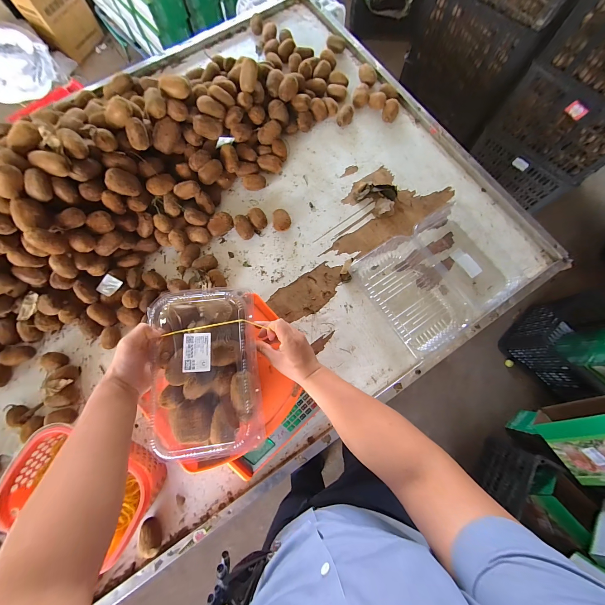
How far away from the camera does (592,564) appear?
108.4 cm

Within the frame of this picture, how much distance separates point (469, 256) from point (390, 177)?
309mm

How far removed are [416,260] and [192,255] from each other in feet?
1.86

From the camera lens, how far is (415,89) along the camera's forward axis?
1.41m

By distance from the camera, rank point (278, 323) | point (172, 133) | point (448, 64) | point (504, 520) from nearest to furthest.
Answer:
1. point (504, 520)
2. point (278, 323)
3. point (172, 133)
4. point (448, 64)

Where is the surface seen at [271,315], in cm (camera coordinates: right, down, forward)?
(-6.3, 2.6, 53.3)

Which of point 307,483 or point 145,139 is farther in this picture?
point 307,483

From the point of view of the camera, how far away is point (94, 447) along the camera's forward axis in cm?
32.9

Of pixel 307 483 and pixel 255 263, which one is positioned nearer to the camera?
pixel 255 263

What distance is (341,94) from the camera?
823 mm

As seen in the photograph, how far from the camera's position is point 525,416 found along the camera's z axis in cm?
141.0

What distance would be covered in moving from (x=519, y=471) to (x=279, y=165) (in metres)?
1.63

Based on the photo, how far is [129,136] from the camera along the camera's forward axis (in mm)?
600

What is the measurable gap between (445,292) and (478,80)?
119.6 cm

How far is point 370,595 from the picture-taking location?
0.24 meters

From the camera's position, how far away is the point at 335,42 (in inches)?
34.51

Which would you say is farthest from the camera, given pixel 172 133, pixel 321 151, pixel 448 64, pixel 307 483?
pixel 448 64

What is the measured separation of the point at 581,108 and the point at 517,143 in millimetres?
226

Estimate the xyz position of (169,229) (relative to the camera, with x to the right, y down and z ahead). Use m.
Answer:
(-0.333, -0.183, 0.670)

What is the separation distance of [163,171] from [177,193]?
0.06 metres

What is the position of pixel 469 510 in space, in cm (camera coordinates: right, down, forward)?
(17.4, 21.6, 27.9)

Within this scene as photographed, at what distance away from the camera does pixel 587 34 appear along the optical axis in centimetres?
93.9

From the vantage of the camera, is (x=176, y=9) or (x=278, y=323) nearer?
(x=278, y=323)
